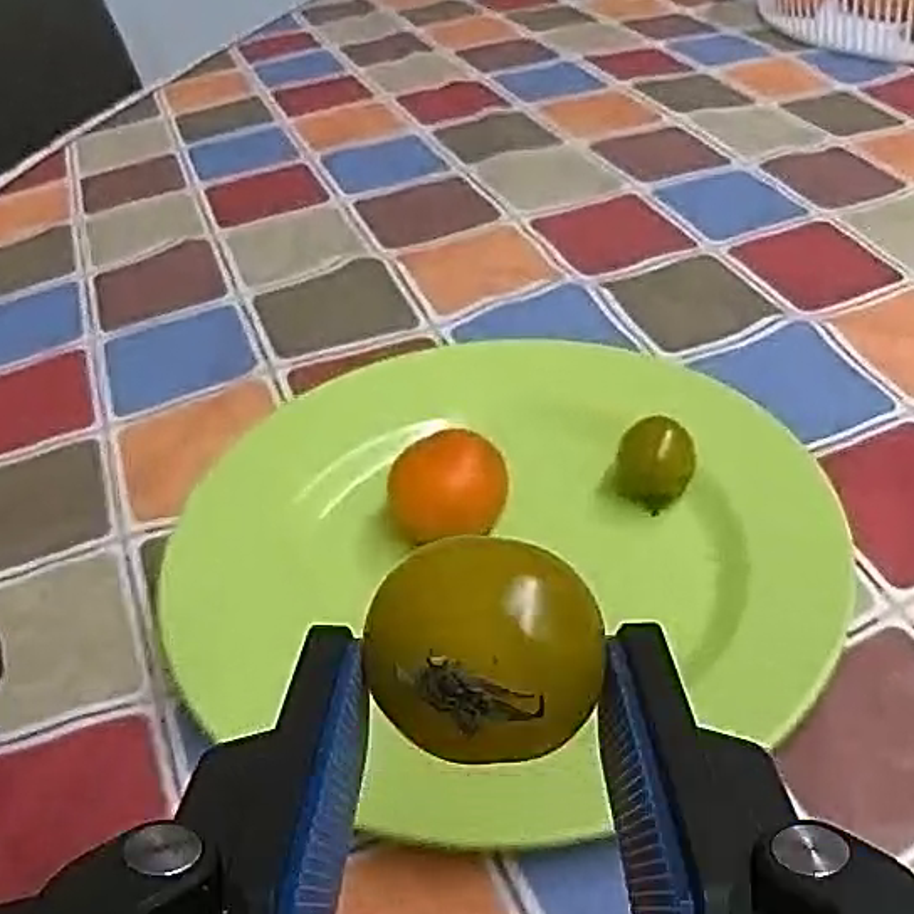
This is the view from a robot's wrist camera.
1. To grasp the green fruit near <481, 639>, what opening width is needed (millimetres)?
approx. 28 mm
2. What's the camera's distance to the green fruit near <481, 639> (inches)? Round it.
approx. 4 in
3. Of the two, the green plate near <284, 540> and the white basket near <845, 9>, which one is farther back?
the white basket
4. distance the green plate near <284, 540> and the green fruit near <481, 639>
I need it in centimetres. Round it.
approx. 25 cm
